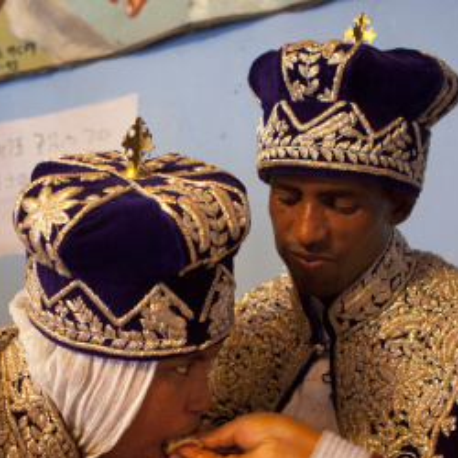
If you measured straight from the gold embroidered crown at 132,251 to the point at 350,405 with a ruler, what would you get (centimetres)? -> 44 cm
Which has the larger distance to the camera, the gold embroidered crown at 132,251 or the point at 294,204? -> the point at 294,204
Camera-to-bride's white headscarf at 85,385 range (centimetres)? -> 136 cm
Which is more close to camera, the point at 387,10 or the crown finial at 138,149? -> the crown finial at 138,149
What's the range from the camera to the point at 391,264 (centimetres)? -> 165 cm
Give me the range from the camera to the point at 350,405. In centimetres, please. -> 159 cm
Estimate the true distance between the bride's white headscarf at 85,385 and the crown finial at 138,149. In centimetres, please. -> 27 cm
